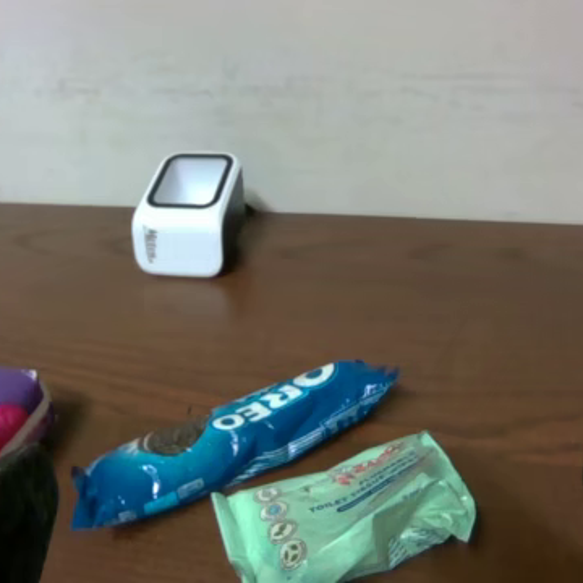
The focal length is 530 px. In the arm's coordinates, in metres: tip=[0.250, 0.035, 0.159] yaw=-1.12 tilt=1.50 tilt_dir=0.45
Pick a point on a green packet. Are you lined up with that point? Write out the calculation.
Green packet: at (329, 525)
Spot straight below the gripper: below the picture
Gap right in the picture: about 0.004 m
Gap up in the picture: about 0.089 m
Picture right, in the arm's axes = (cos(yaw), sin(yaw)) = (cos(-1.12), sin(-1.12)) = (0.436, -0.900)
Picture up, in the arm's axes = (-sin(yaw), cos(yaw)) = (0.900, 0.436)
Move = gap right * picture right + gap up * picture up = 0.004 * (0.436, -0.900) + 0.089 * (0.900, 0.436) = (0.082, 0.035) m
Target = tip + move = (0.250, 0.035) + (0.082, 0.035) = (0.332, 0.070) m
Length of the move = sqrt(0.082^2 + 0.035^2) = 0.089 m
Lined up (within 0.02 m)? 0.089 >= 0.02, so no
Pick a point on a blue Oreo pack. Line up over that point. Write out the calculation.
Blue Oreo pack: at (188, 460)
Spot straight below the gripper: below the picture
Gap right in the picture: about -0.068 m
Gap up in the picture: about 0.130 m
Picture right, in the arm's axes = (cos(yaw), sin(yaw)) = (cos(-1.12), sin(-1.12)) = (0.436, -0.900)
Picture up, in the arm's axes = (-sin(yaw), cos(yaw)) = (0.900, 0.436)
Move = gap right * picture right + gap up * picture up = -0.068 * (0.436, -0.900) + 0.130 * (0.900, 0.436) = (0.087, 0.118) m
Target = tip + move = (0.250, 0.035) + (0.087, 0.118) = (0.337, 0.153) m
Length of the move = sqrt(0.087^2 + 0.118^2) = 0.147 m
Lined up to begin with (within 0.02 m)? 0.147 >= 0.02, so no
